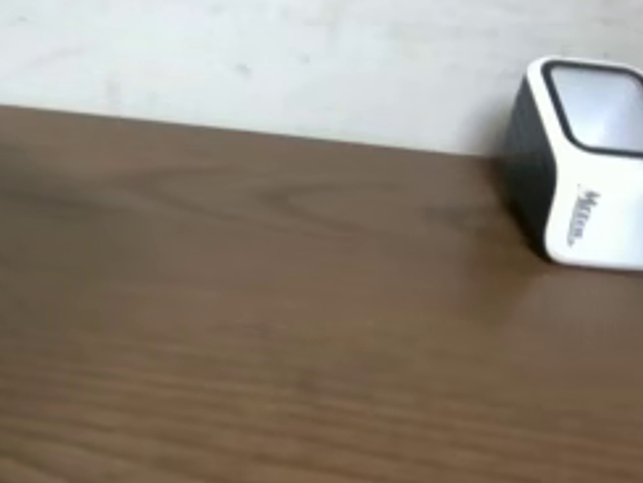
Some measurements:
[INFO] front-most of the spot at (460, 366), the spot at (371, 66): The spot at (460, 366).
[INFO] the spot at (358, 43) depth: 59.4 cm.
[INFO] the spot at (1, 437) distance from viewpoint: 31.1 cm.
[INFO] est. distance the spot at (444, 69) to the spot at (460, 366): 26.6 cm.
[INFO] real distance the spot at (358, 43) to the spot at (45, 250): 27.1 cm.
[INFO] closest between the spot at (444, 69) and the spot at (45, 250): The spot at (45, 250).
